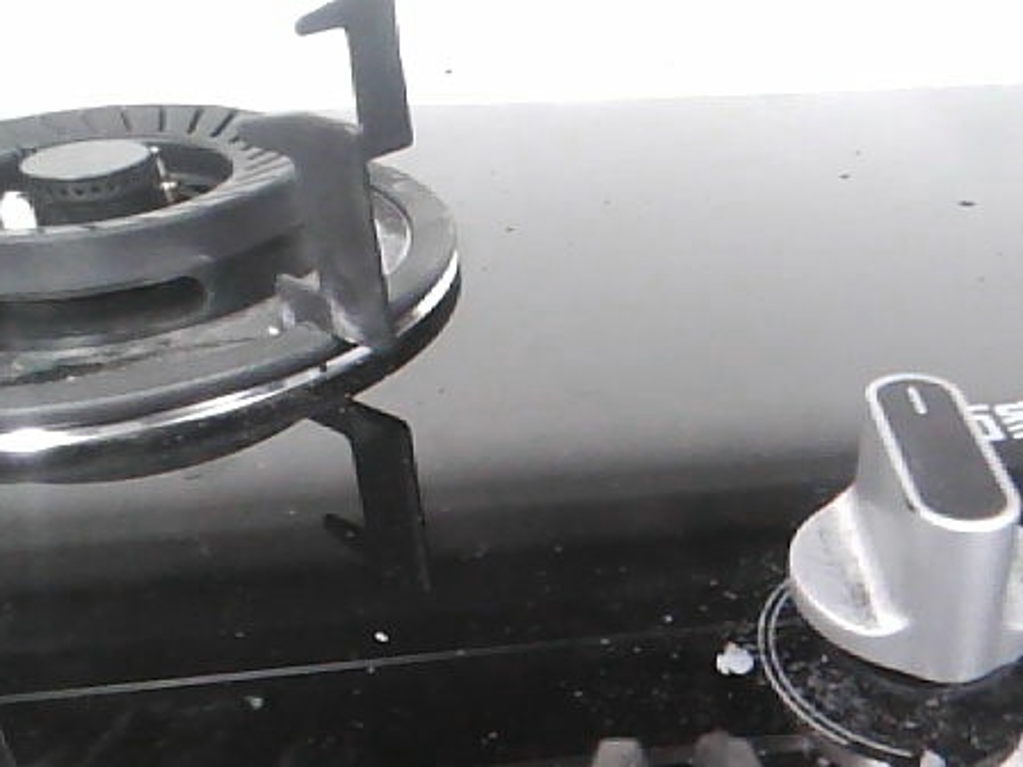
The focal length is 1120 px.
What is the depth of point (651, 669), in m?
0.19
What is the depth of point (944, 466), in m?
0.17
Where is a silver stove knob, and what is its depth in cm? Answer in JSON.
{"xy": [919, 571], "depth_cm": 16.2}
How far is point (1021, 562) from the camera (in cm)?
17.9
